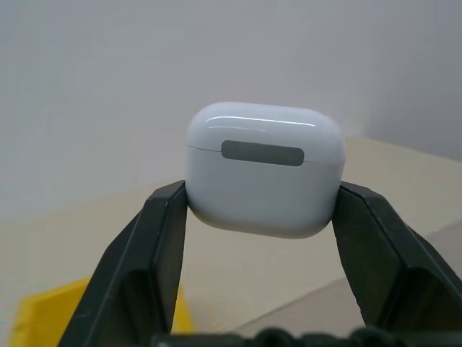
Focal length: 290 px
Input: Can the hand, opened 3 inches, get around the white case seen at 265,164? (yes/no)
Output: Yes
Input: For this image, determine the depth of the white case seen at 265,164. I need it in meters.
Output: Maybe 0.085 meters.
